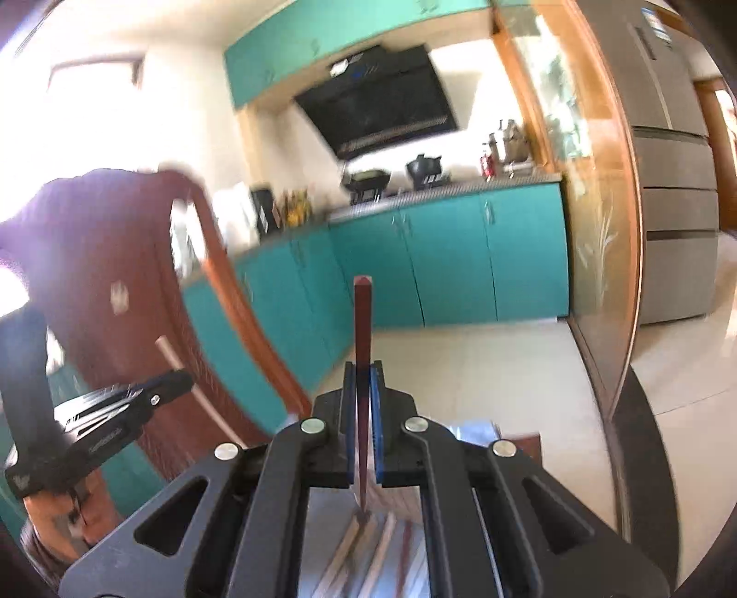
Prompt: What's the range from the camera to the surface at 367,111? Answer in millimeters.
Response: The surface at 367,111 sits about 1465 mm away.

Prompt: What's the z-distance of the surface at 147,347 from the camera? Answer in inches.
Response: Estimated at 10.5 in.

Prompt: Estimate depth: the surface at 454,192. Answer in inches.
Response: The surface at 454,192 sits about 48.6 in away.

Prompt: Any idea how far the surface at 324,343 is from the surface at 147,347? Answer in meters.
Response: About 1.186 m apart.

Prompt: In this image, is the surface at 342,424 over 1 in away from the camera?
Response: Yes.

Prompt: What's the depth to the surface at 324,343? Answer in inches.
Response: The camera is 56.6 in from the surface at 324,343.

